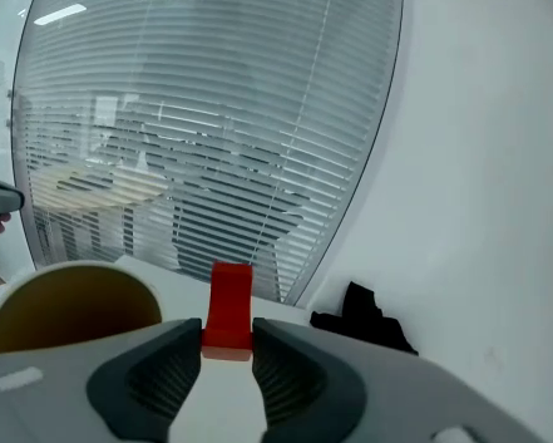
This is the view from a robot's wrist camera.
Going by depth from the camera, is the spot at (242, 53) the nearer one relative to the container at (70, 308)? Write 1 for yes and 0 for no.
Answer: 0
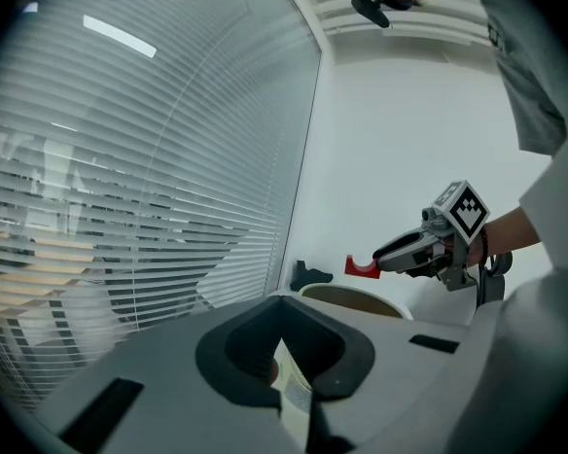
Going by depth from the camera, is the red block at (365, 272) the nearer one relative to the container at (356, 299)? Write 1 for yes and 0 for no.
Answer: 1
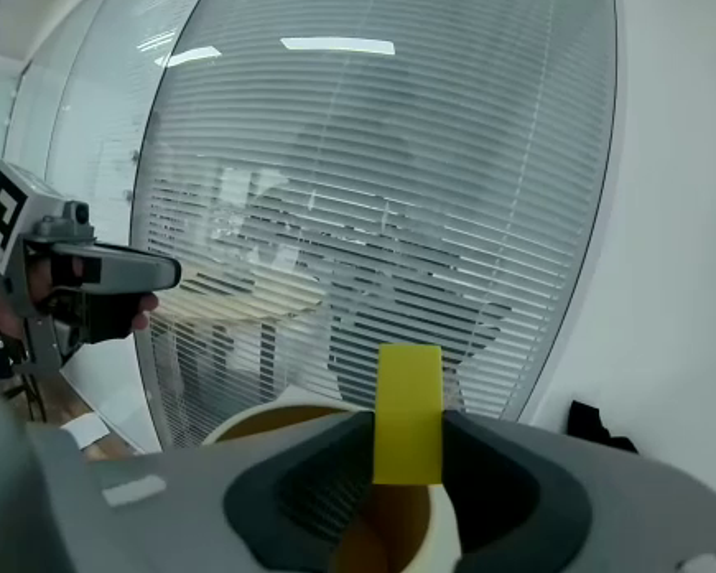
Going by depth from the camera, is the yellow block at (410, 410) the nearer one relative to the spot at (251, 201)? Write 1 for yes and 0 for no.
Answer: 1
